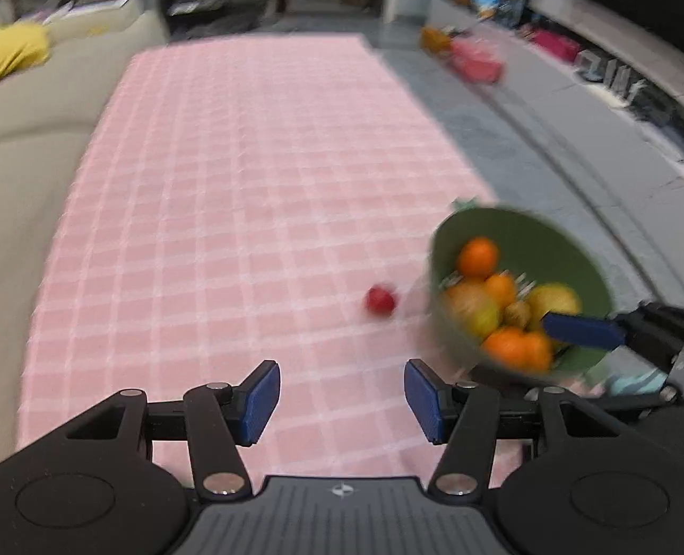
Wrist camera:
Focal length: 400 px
The z-distance from the camera to the point at (59, 45) is 907 mm.
Of the point at (537, 228) and the point at (90, 342), the lower depth value goes to the point at (90, 342).
The camera sees the point at (81, 248) at a depth of 397 mm.
Looking through the camera, the point at (354, 352) is about 356 mm away.
The point at (134, 39) lies at roughly 1007 mm from the camera.
Taking depth into account, the point at (650, 400) and the point at (134, 39) are 1477 mm apart.
The point at (650, 400) lies at roughly 118 mm from the camera.
